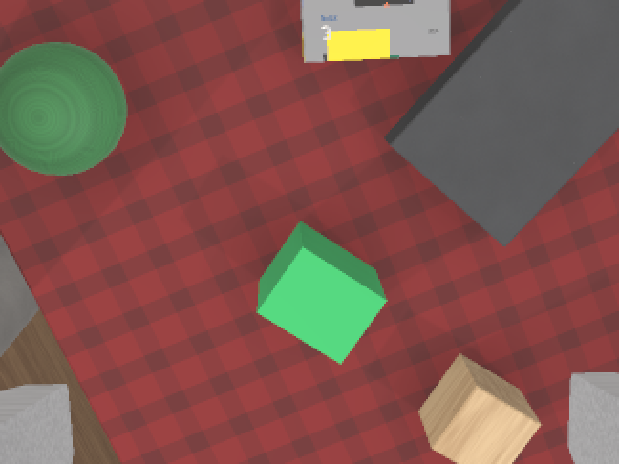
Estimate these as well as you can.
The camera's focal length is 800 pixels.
Give me the range from the camera to the ball at x=56, y=107. Give it in m.
=> 0.366m
Camera distance of the block at x=320, y=293 (m)?
=> 0.411m
What's the difference between how far point x=405, y=361 is and how far point x=415, y=130 is from the camera (m)?
=> 0.064m
Which is further off, point x=289, y=382 or the box at x=375, y=25?
=> Point x=289, y=382
What depth would a depth sensor at the camera report for point x=260, y=178 (m)?
=> 0.446m
Report the point-to-point distance between point x=415, y=130 and the block at x=320, y=293. Give it in m.
=> 0.098m
Could you check if point x=400, y=396 is closer to the camera than 0.3m?
=> Nope
